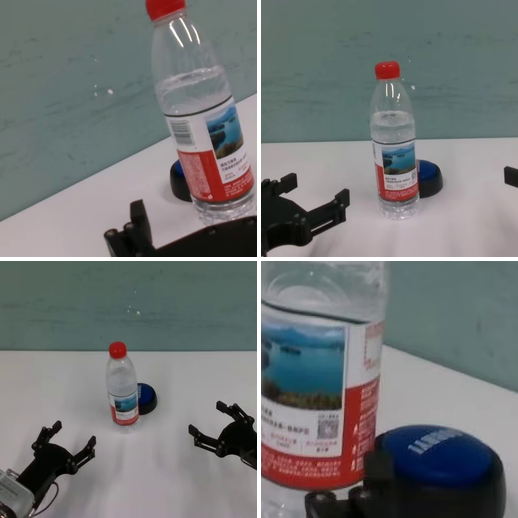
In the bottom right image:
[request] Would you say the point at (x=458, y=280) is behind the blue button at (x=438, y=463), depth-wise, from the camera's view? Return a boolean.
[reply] true
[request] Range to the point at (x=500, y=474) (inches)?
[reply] 15.5 in
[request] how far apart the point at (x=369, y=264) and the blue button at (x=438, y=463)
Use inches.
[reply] 4.9 in
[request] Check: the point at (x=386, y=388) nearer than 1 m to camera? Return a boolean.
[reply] true
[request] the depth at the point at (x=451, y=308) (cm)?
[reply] 63.0 cm
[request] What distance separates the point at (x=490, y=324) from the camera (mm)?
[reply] 606 mm
